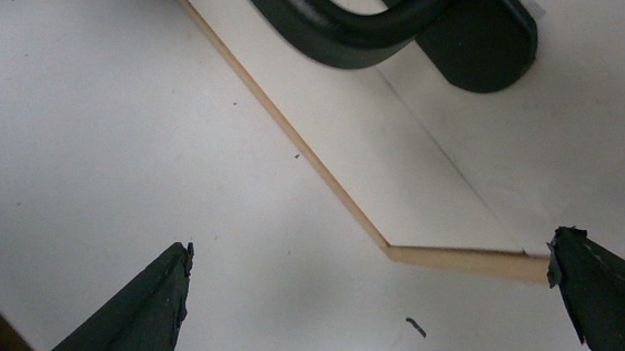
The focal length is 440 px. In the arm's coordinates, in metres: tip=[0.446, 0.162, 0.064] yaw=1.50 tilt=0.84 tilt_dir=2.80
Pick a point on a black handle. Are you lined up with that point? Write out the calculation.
Black handle: at (339, 37)
Where the gripper would land, going straight down: (248, 258)
Gap right in the picture ≈ -0.014 m (as if seen from straight overhead; perspective puts the point's pixel right of the landing spot)
Gap up in the picture ≈ 0.035 m
Picture right, in the arm's axes = (cos(yaw), sin(yaw)) = (cos(1.50), sin(1.50)) = (0.071, 0.997)
Picture up, in the arm's axes = (-sin(yaw), cos(yaw)) = (-0.997, 0.071)
Move = gap right · picture right + gap up · picture up = -0.014 · (0.071, 0.997) + 0.035 · (-0.997, 0.071) = (-0.036, -0.011) m
Goal = tip + move = (0.446, 0.162) + (-0.036, -0.011) = (0.410, 0.151) m
Length of the move = √((-0.036)² + (-0.011)²) = 0.038 m
Lined up (within 0.02 m)? 0.038 ≥ 0.02, so no
